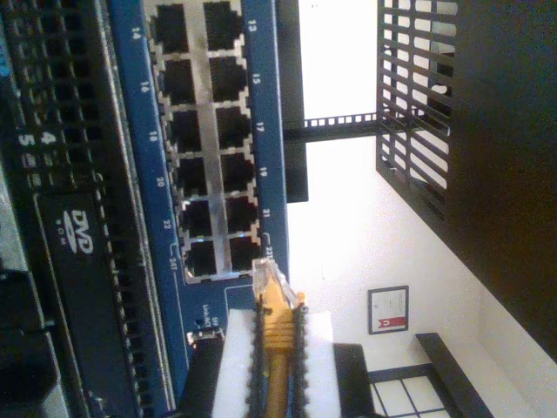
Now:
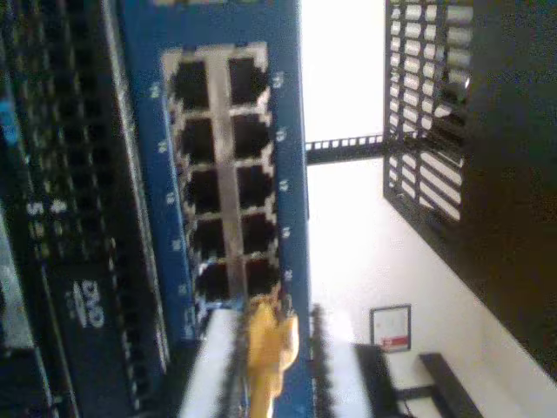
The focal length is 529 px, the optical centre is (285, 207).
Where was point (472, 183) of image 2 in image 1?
[458, 154]
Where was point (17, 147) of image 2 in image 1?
[9, 81]
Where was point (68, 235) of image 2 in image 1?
[57, 167]
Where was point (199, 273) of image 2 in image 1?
[183, 209]
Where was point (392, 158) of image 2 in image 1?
[384, 131]
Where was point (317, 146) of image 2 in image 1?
[313, 123]
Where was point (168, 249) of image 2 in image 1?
[152, 185]
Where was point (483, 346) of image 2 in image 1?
[480, 327]
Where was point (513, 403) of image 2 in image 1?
[508, 383]
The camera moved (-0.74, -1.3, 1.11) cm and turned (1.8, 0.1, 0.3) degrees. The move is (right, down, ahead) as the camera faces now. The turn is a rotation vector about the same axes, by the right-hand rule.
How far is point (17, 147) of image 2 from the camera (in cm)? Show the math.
In image 1: (9, 81)
Lens distortion: small
Corrected for the turn = (9, 81) rotated by (-1.8, -0.1, -0.3) degrees = (9, 100)
Disparity in y = 100 - 147 = -47 px
Pixels from centre = 100 - 207 = -107 px
Depth = (focal length * move down - pixels from centre * move ahead) / disparity = (529 * (-1.3) - (-107) * 1.11) / (-47) = (-687.7 - (-118.77)) / (-47) = -568.93 / (-47) = 12.1 cm
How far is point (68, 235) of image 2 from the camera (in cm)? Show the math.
In image 1: (57, 167)
Lens distortion: small
Corrected for the turn = (57, 167) rotated by (-1.8, -0.1, -0.3) degrees = (56, 185)
Disparity in y = 185 - 235 = -50 px
Pixels from centre = 185 - 207 = -22 px
Depth = (focal length * move down - pixels from centre * move ahead) / disparity = (529 * (-1.3) - (-22) * 1.11) / (-50) = (-687.7 - (-24.42)) / (-50) = -663.28 / (-50) = 13.3 cm
